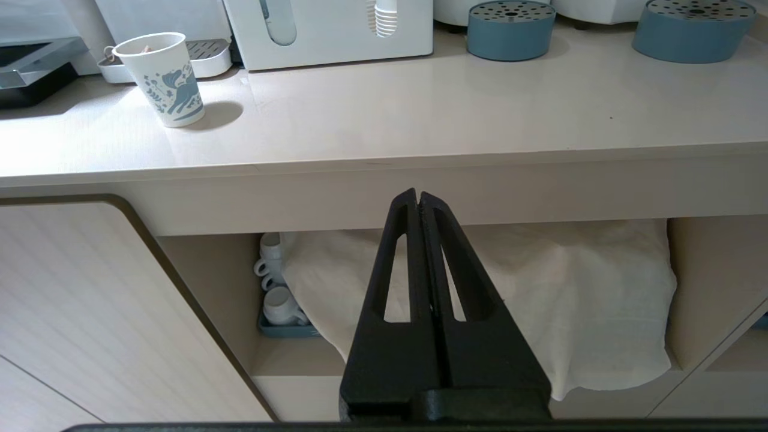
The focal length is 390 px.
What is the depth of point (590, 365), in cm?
70.4
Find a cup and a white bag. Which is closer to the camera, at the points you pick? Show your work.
Cup: at (153, 54), depth ≈ 41.0 cm
White bag: at (582, 276), depth ≈ 65.5 cm
Depths: 41.0 < 65.5
Answer: cup
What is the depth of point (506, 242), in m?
0.669
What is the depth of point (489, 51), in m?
0.542
